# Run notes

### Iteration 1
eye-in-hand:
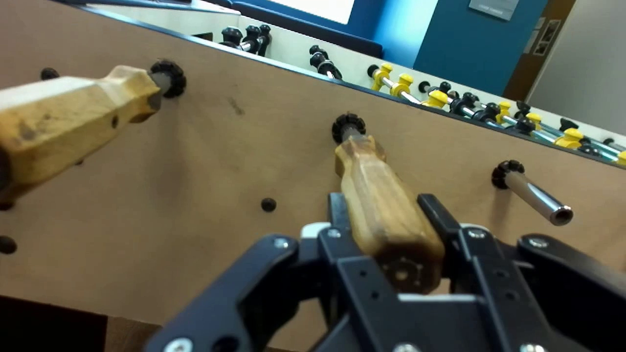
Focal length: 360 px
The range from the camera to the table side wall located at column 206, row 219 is 33.6cm.
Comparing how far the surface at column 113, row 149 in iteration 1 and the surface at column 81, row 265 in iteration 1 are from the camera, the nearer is the surface at column 113, row 149 in iteration 1.

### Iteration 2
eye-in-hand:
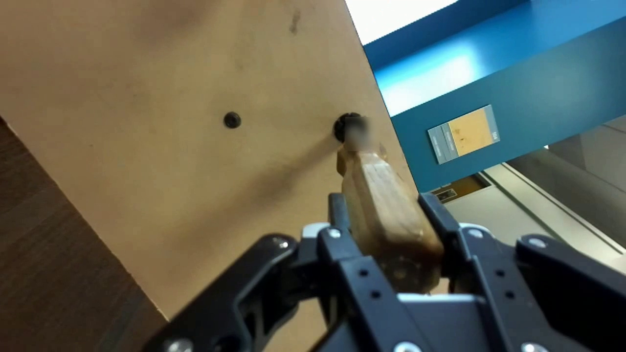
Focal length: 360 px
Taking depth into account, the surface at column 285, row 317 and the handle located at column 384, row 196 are 6.8cm apart.
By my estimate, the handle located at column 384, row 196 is 15.8cm from the camera.
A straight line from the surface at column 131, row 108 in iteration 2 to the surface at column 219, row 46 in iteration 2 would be 9.1cm long.
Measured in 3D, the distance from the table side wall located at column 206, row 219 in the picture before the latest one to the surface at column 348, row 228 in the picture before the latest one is 23.3cm.
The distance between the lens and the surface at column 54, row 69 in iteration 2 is 28.8cm.
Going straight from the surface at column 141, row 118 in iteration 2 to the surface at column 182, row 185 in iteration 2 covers 6.6cm.
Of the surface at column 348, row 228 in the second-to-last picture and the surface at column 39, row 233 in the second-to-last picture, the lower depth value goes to the surface at column 348, row 228 in the second-to-last picture.
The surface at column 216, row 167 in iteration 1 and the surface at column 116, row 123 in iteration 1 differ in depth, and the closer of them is the surface at column 116, row 123 in iteration 1.
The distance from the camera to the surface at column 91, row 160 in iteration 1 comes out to 31.3cm.
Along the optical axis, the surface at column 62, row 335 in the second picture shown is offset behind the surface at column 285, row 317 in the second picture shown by 91.8cm.
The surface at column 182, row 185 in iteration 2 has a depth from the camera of 32.2cm.
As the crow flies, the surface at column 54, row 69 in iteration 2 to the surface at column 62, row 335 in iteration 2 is 106.3cm.
